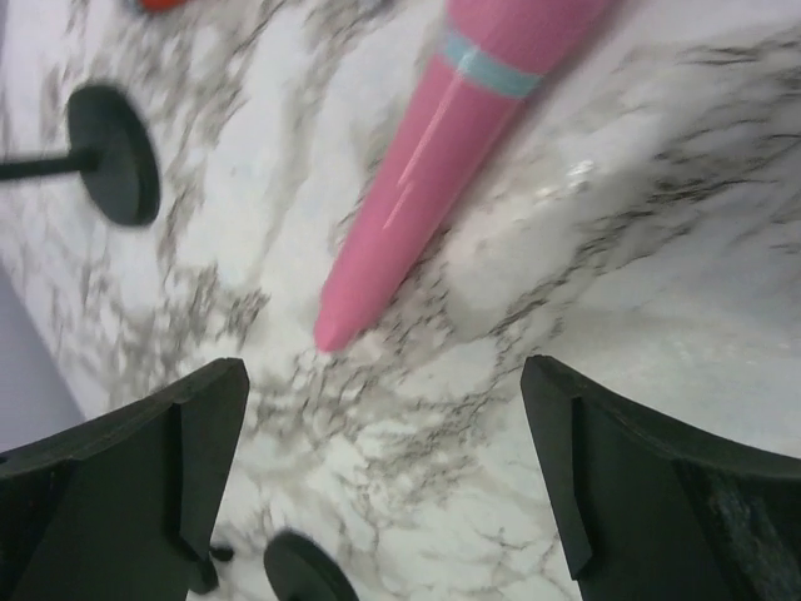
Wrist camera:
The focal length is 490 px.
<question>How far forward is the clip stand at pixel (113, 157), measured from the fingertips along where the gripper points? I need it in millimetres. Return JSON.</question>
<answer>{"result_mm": 228}</answer>
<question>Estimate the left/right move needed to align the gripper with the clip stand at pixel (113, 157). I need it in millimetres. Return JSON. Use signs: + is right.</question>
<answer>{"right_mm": -202}</answer>
